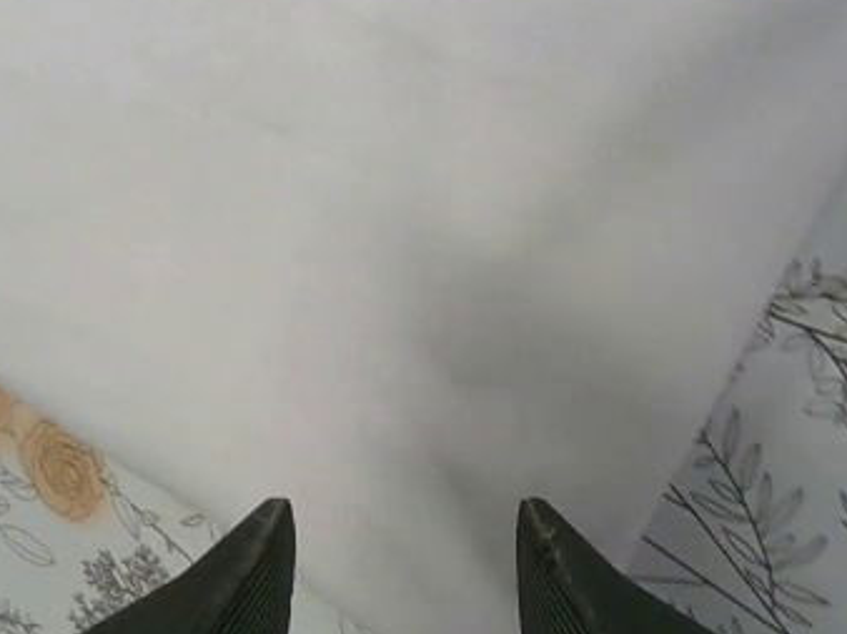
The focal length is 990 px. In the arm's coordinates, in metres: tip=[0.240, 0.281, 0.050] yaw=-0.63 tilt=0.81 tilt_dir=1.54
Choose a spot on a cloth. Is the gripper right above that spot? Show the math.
Cloth: pixel (397, 171)
Spot straight below the gripper: (511, 458)
Gap right in the picture ≈ -0.022 m
Gap up in the picture ≈ 0.051 m
Picture right, in the arm's axes = (cos(yaw), sin(yaw)) = (cos(-0.63), sin(-0.63)) = (0.808, -0.589)
Picture up, in the arm's axes = (-sin(yaw), cos(yaw)) = (0.589, 0.808)
Move = gap right × picture right + gap up × picture up = -0.022 × (0.808, -0.589) + 0.051 × (0.589, 0.808) = (0.012, 0.054) m
New position = tip + move = (0.240, 0.281) + (0.012, 0.054) = (0.252, 0.335) m
Distance to move = √(0.012² + 0.054²) = 0.055 m
Lined up (within 0.02 m)? 0.055 ≥ 0.02, so no
